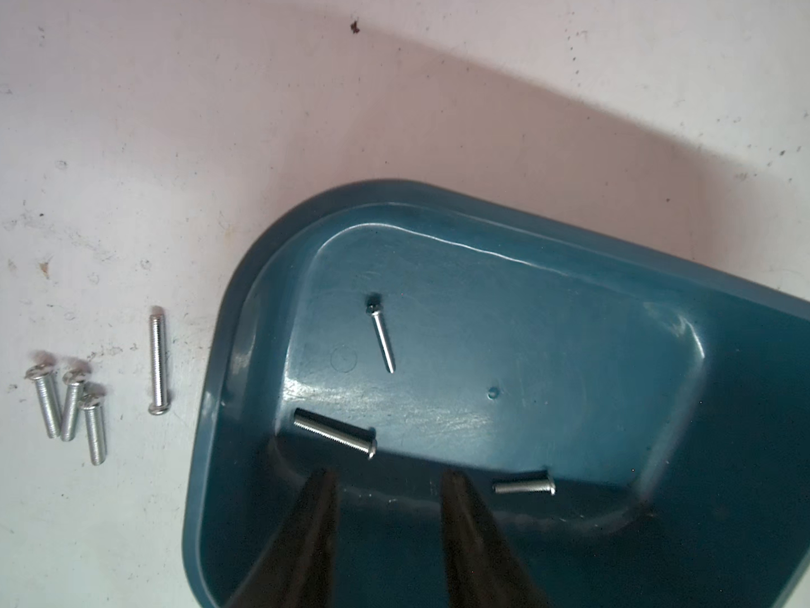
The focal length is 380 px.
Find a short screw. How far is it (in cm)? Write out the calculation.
Pixel: (525, 487)
Opposite edges: (493, 483), (554, 484)
Size in pixels = sqrt((554 - 493)^2 + (484 - 483)^2) = 61 px
Actual size ≈ 3.5 cm
Depth = focal length * actual size / size in pixels = 380 * 3.5 / 61 = 21.8 cm
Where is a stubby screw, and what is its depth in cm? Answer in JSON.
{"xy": [336, 436], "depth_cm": 18.9}
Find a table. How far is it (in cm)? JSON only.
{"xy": [24, 124], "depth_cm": 14.4}
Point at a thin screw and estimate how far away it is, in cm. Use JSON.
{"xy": [382, 338], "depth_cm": 17.8}
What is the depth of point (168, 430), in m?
0.18
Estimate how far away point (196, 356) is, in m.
0.17
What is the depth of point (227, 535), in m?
0.15
